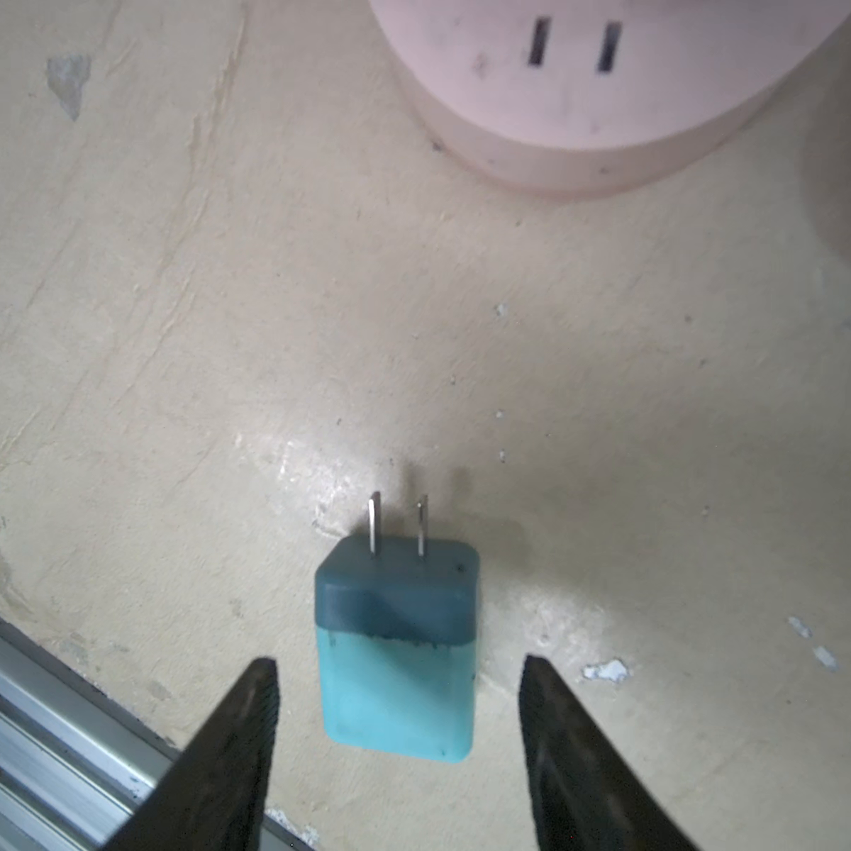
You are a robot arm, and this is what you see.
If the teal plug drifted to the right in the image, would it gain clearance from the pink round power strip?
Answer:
no
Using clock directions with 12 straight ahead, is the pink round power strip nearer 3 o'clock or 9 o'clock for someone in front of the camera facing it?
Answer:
9 o'clock
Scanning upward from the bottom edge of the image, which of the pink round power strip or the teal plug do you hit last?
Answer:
the pink round power strip
